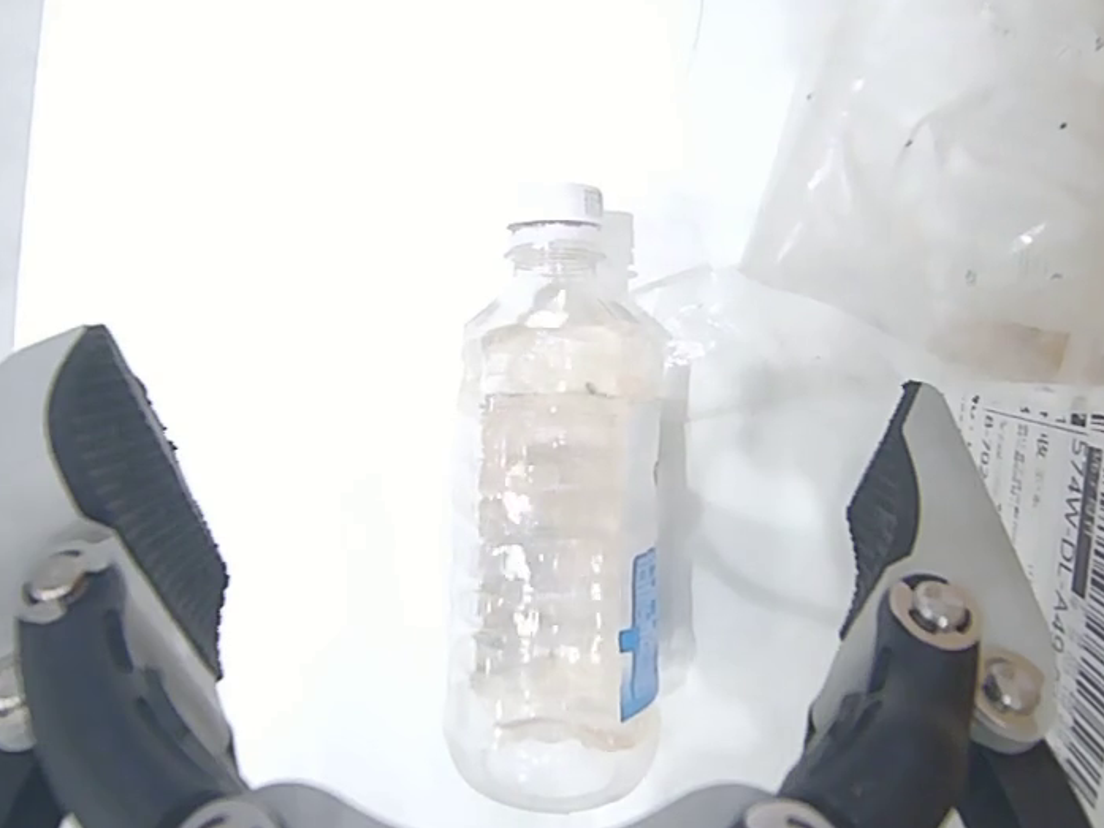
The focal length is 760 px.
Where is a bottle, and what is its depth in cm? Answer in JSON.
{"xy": [561, 401], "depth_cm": 21.2}
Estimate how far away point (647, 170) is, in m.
0.254
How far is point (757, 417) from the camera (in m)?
0.246
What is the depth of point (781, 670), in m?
0.245
